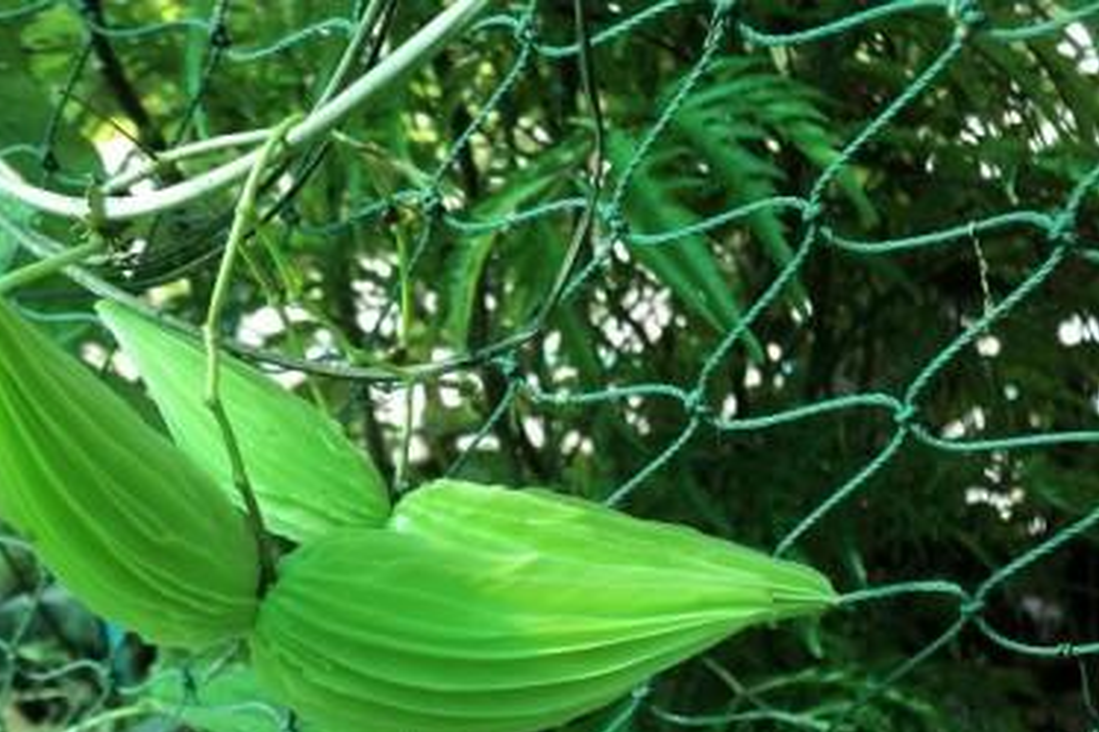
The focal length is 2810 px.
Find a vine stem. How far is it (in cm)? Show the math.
Position in the image: (213, 336)
Opposite edges: (265, 583), (283, 124)
Size in pixels = √((283 - 265)² + (583 - 124)²) = 459 px
True size ≈ 7.5 cm
Distance = focal length · true size / size in pixels = 2810 · 7.5 / 459 = 45.9 cm
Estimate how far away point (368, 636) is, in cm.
43.1
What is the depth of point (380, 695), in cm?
43.6
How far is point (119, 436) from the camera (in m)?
0.418
